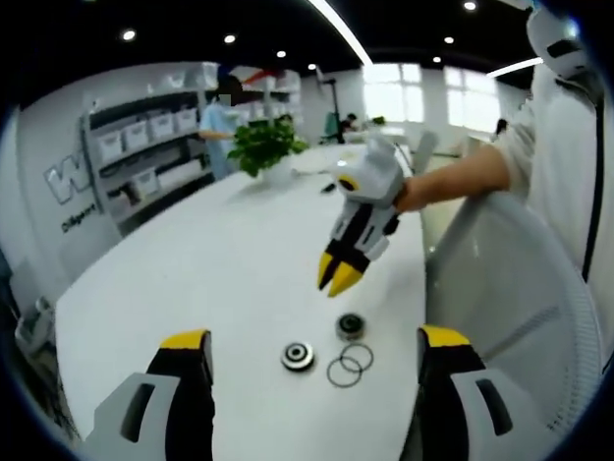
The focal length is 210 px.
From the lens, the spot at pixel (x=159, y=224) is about 0.8 m away.
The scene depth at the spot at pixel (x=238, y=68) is 2.9 m.
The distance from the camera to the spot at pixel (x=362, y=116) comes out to 4.6 m.
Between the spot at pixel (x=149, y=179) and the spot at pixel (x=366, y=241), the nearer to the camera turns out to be the spot at pixel (x=366, y=241).
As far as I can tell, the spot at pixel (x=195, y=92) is 1.9 m from the camera.
